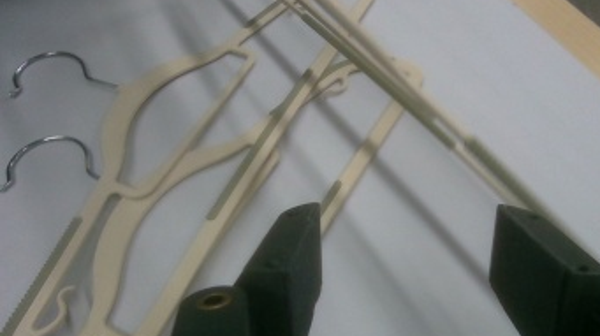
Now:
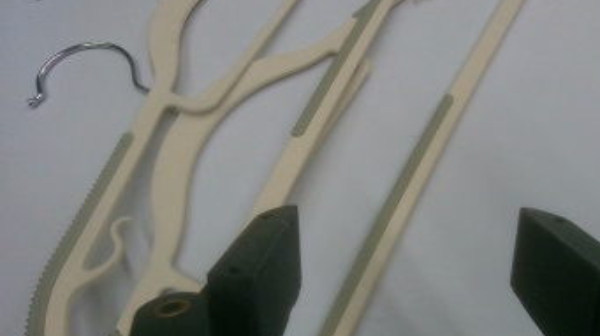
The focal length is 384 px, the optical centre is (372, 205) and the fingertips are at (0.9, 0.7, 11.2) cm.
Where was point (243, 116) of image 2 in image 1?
[172, 201]
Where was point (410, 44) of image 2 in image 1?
[313, 137]
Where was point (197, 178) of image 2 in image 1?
[131, 252]
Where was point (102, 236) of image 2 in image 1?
[50, 302]
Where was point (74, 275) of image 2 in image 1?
[25, 333]
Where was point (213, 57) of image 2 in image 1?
[153, 149]
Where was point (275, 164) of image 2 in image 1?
[191, 243]
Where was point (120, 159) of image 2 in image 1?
[70, 237]
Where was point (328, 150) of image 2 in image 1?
[234, 230]
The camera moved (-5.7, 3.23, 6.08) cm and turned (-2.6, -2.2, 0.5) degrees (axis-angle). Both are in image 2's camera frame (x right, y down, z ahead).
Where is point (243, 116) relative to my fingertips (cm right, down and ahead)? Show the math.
Same point in image 1: (172, 201)
Lens distortion: small
Corrected for the turn = (172, 201) rotated by (2.6, 2.2, -0.5) degrees = (190, 185)
Parallax in y = 185 - 116 = 69 px
Pixels from centre = 185 - 205 = -20 px
Depth = (focal length × move down - pixels from centre × move ahead) / parallax = (384 × 3.23 - (-20) × 6.08) / 69 = (1240.32 - (-121.6)) / 69 = 1361.92 / 69 = 19.7 cm
Right of the camera = (x - centre x) × depth / focal length = (243 - 372) × 19.7 / 384 = -6.6 cm
Down from the camera = (y - centre y) × depth / focal length = (116 - 205) × 19.7 / 384 = -4.6 cm
From the fingertips = (right, down, depth) - fingertips = (-6.6, -4.6, 19.7) - (0.9, 0.7, 11.2) = (-7.5, -5.3, 8.5) cm
If I closed now, would that point be between the fingertips? no
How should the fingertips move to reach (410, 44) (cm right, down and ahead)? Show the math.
Same point in image 1: (313, 137)
Lens distortion: small
Corrected for the turn = (313, 137) rotated by (2.6, 2.2, -0.5) degrees = (327, 120)
Parallax in x = 327 - 410 = -83 px
Pixels from centre = 327 - 372 = -45 px
Depth = (focal length × move right - pixels from centre × move ahead) / parallax = (384 × (-5.7) - (-45) × 6.08) / (-83) = (-2188.8 - (-273.6)) / (-83) = -1915.2 / (-83) = 23.1 cm
Right of the camera = (x - centre x) × depth / focal length = (410 - 372) × 23.1 / 384 = 2.3 cm
Down from the camera = (y - centre y) × depth / focal length = (44 - 205) × 23.1 / 384 = -9.7 cm
From the fingertips = (right, down, depth) - fingertips = (2.3, -9.7, 23.1) - (0.9, 0.7, 11.2) = (1.4, -10.4, 11.9) cm
If I closed now, would that point be between the fingertips? no
